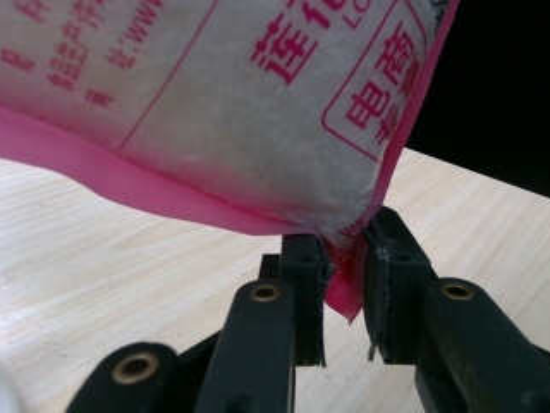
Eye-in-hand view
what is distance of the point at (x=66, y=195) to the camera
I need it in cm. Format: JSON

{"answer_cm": 25.7}

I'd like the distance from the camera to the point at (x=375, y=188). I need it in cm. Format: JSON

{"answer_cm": 8.7}

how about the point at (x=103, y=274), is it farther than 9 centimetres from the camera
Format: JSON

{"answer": true}

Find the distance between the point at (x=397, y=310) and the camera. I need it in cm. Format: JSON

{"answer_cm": 7.6}

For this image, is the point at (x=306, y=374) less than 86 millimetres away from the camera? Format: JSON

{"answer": false}

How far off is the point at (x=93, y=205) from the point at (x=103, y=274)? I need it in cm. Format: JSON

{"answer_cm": 6.9}

